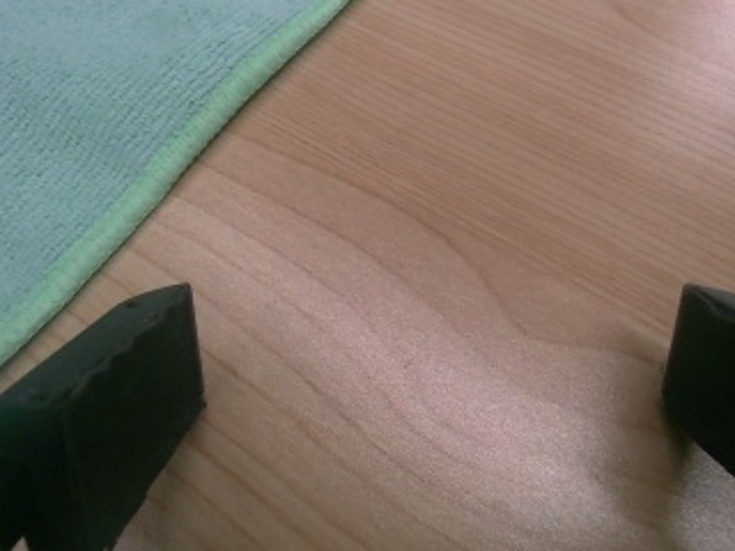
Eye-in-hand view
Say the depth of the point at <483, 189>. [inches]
4.7
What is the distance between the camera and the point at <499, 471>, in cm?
9.1
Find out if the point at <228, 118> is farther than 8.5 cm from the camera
yes
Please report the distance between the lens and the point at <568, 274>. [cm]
10.8
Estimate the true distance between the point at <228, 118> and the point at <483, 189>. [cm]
6.8
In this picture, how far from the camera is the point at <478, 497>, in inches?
3.5
